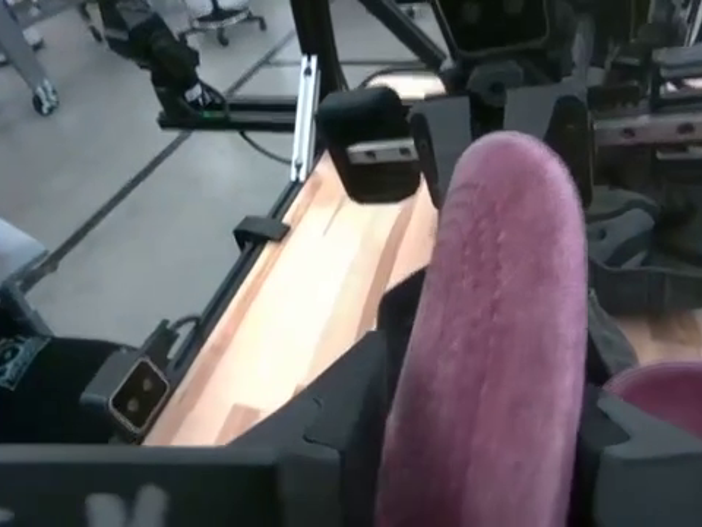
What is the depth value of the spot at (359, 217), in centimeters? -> about 51.6 centimeters
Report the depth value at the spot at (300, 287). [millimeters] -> about 456 millimeters
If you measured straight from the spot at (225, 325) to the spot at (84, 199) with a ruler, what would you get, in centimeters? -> about 219.0 centimeters
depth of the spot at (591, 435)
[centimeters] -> about 5.9 centimeters
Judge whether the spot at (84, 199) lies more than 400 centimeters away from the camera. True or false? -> false
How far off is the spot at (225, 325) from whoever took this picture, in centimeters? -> about 43.6 centimeters
